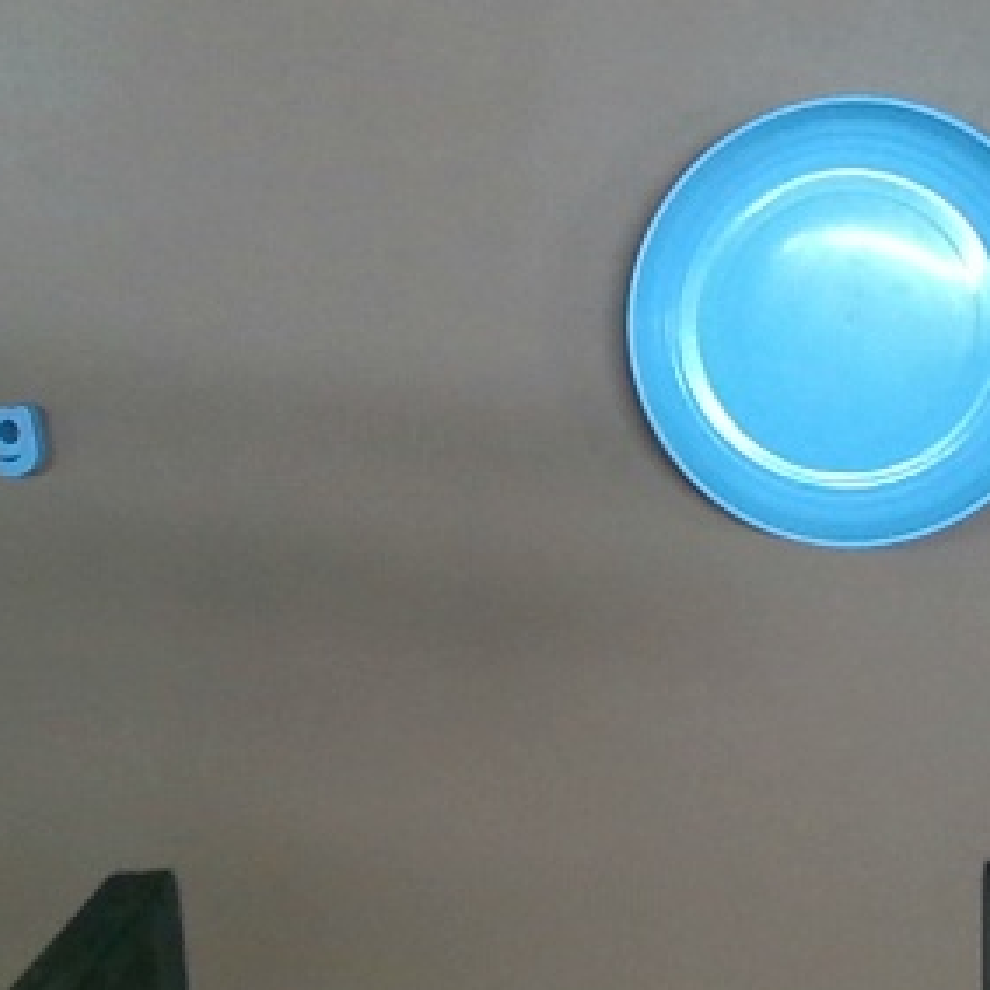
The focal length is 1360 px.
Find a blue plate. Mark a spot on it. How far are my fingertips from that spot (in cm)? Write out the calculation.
Where the fingertips would meet: at (586, 883), depth ≈ 16.4 cm
Blue plate: at (851, 288), depth ≈ 60.9 cm
Ahead = object depth - fingertip depth = 60.9 - 16.4 = 44.5 cm
Right of the fingertips ≈ 9.0 cm
Down from the fingertips ≈ -10.5 cm
Distance = sqrt(ahead^2 + right^2 + down^2) = sqrt(44.5^2 + 9.0^2 + (-10.5)^2) = 46.6 cm
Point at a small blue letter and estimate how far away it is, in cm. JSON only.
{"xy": [12, 428], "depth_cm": 63.4}
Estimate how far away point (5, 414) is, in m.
0.63
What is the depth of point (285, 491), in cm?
63.4
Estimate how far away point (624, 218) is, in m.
0.62
